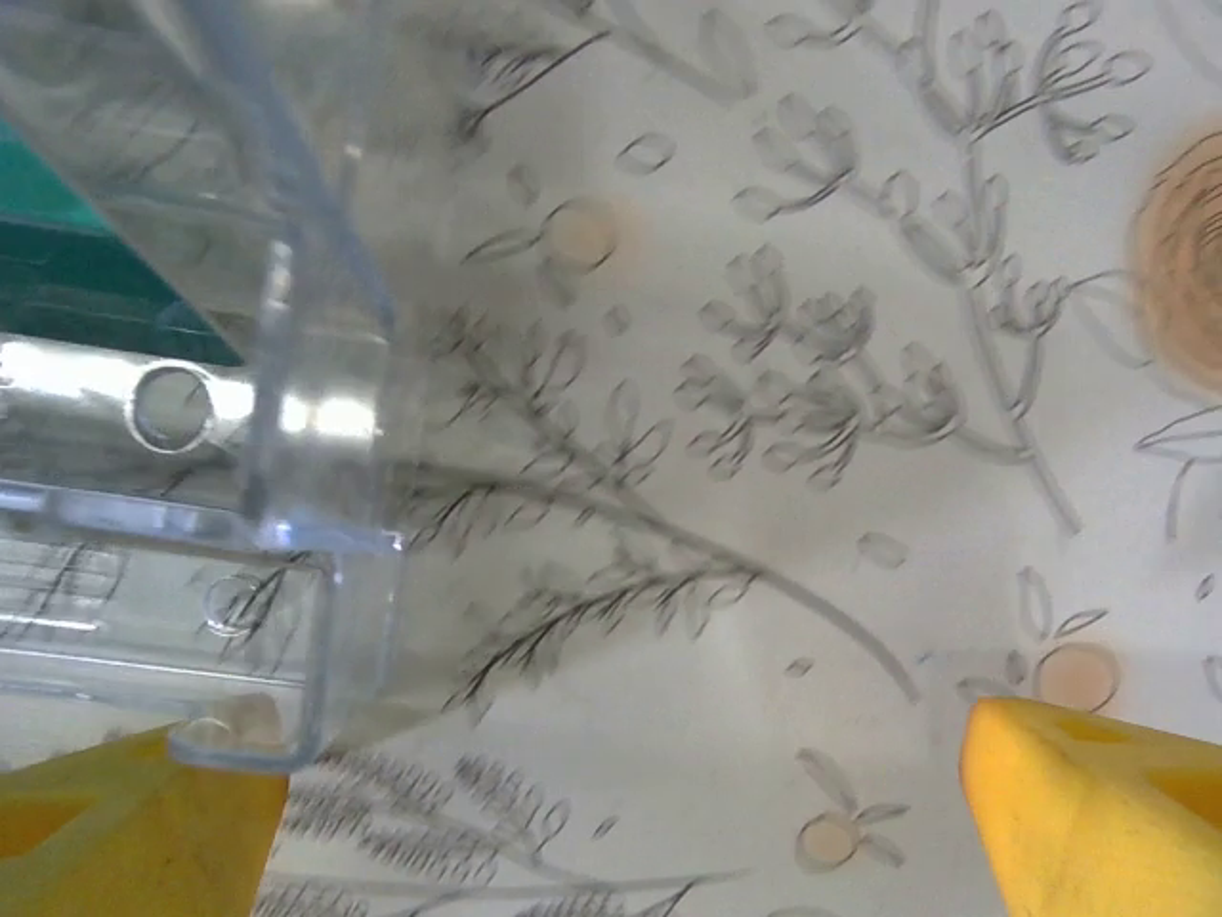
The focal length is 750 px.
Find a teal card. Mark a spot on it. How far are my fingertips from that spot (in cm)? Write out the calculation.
Where the fingertips would meet: pixel (626, 742), depth ≈ 9.3 cm
Teal card: pixel (77, 258), depth ≈ 8.9 cm
Forward = object depth - fingertip depth = 8.9 - 9.3 = -0.4 cm
Right of the fingertips ≈ -6.6 cm
Down from the fingertips ≈ -6.0 cm
Straight-line distance = √(forward² + right² + down²) = √((-0.4)² + (-6.6)² + (-6.0)²) = 8.9 cm
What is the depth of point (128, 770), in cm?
7.4
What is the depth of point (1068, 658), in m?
0.106
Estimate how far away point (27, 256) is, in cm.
8.8
